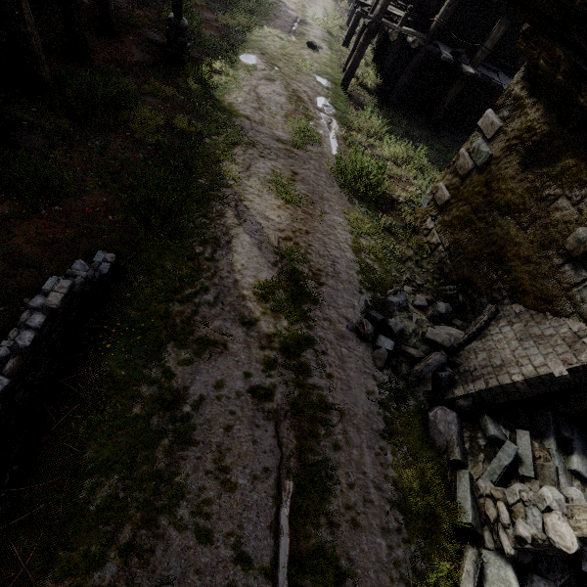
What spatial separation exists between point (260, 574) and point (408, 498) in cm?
202

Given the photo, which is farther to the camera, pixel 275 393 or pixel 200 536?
pixel 275 393

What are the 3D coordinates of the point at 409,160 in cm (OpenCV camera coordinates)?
(436, -497, 1177)

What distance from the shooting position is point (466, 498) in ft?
13.5

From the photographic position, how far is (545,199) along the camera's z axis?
543cm

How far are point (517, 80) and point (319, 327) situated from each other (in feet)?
20.9

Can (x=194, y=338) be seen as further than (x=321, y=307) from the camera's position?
No

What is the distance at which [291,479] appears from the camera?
3.74 metres

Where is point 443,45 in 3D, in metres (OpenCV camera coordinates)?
(6.73, -11.10, 14.07)

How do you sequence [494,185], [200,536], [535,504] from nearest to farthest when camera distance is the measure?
[200,536] < [535,504] < [494,185]

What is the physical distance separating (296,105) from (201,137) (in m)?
4.82

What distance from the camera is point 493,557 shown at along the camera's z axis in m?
3.78

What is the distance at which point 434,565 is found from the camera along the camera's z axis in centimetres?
355

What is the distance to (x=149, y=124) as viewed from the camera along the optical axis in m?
8.25

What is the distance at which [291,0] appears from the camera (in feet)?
68.6

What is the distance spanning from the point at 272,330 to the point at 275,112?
28.7 feet

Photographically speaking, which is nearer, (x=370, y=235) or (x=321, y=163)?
(x=370, y=235)

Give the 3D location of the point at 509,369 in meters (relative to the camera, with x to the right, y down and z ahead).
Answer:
(3.36, 1.18, 4.82)

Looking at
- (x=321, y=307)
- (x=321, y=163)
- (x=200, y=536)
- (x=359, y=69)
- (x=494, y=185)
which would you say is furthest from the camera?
(x=359, y=69)

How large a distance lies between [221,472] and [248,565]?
92cm

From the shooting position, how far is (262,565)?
126 inches

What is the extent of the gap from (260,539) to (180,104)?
34.9 ft

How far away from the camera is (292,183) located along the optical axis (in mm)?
8155
